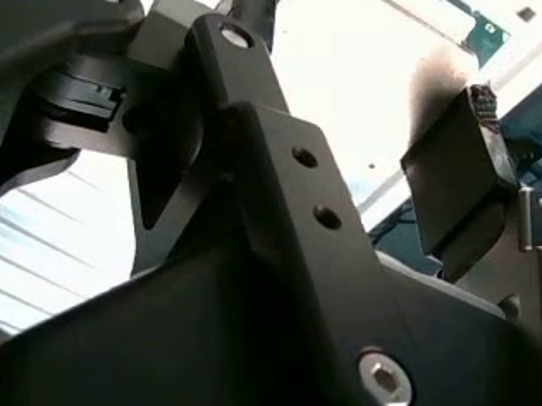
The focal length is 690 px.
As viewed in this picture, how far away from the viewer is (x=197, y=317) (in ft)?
0.245

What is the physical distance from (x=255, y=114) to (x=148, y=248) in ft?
0.103

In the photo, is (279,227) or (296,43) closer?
(279,227)

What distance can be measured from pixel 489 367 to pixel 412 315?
0.50 inches

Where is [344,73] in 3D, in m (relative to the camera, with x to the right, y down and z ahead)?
(0.017, -0.029, 0.152)

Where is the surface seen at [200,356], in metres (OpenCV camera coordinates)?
(-0.007, 0.016, 0.071)

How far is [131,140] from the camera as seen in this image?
118mm

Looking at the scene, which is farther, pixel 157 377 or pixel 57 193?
pixel 57 193

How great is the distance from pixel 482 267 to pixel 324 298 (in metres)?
0.059

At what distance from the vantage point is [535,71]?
414mm

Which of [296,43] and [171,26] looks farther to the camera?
[296,43]

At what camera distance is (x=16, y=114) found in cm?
11.0

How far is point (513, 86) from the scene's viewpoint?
422mm

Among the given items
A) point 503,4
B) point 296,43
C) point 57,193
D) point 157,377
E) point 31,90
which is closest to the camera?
point 157,377

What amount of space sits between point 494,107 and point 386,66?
0.028 m

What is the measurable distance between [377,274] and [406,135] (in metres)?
0.083

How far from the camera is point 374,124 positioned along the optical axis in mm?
157

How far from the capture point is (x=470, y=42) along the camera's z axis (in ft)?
0.530

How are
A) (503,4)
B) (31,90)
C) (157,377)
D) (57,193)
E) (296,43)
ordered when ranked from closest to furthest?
(157,377)
(31,90)
(296,43)
(503,4)
(57,193)

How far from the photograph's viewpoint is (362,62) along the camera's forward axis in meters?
0.152

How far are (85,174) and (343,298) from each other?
0.382 metres

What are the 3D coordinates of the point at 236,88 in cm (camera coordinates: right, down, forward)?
(-0.5, -1.7, 10.4)

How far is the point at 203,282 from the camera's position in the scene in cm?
7.9
